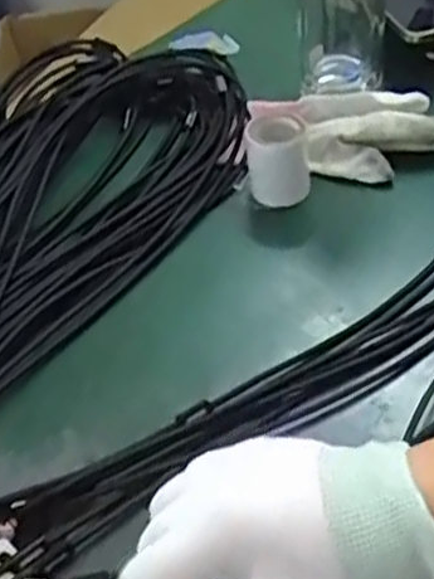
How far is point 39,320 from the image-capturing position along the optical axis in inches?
20.33

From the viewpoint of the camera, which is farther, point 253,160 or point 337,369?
point 253,160

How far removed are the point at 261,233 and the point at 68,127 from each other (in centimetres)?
16.9

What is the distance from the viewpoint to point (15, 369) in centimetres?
49.7

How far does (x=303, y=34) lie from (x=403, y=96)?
3.64 inches

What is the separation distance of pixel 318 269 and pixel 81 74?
0.958ft

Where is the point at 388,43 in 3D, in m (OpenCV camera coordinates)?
(0.131, -0.188, 0.636)

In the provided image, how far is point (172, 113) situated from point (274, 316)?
0.220m

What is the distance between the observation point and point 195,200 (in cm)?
57.2

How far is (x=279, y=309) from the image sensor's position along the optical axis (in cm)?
52.2

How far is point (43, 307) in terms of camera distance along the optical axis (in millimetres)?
522

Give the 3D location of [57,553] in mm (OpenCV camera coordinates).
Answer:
(-73, 121, 408)

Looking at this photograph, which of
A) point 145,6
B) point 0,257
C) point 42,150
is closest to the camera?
point 0,257

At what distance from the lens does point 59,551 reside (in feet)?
1.342

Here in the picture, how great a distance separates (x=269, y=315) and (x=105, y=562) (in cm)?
18.1

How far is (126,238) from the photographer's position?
1.823ft

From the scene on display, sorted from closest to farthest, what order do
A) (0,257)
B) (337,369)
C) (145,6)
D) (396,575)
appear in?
(396,575), (337,369), (0,257), (145,6)

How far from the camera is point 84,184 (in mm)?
608

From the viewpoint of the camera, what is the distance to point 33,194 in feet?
1.890

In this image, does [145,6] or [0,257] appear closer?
[0,257]

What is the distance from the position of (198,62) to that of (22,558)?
403 millimetres

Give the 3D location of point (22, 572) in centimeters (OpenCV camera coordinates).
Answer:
(-8.8, 12.7, 40.2)

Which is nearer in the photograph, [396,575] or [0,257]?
[396,575]
